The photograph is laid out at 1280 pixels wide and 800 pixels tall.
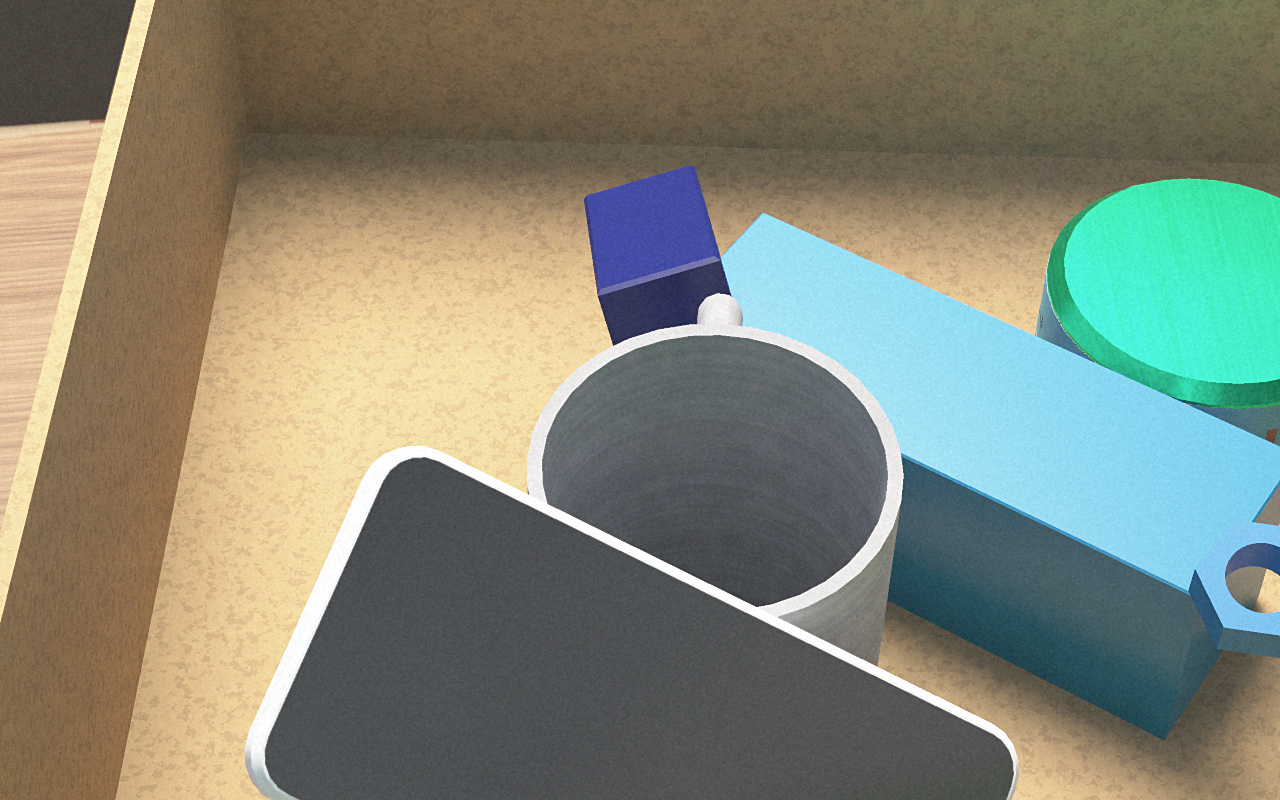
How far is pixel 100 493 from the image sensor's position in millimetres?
587

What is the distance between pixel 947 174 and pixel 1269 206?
0.328 ft

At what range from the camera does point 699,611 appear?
48.8 centimetres

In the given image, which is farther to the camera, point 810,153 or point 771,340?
point 810,153

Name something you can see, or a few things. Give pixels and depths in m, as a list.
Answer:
- block (653, 253): 0.619 m

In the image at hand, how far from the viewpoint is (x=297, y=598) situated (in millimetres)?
656

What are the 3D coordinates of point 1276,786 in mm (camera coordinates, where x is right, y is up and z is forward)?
(149, -91, 622)

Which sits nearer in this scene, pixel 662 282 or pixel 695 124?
pixel 662 282

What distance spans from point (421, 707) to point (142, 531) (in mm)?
188

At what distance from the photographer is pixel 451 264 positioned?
0.740 m

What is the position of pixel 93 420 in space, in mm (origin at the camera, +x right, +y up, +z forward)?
(-119, -4, 577)

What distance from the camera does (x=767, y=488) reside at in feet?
1.906

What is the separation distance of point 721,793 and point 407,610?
69 millimetres

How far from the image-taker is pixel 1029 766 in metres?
0.624

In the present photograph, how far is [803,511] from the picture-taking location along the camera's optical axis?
57.9 cm

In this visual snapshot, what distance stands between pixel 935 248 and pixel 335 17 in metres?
0.181

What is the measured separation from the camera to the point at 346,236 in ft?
2.450
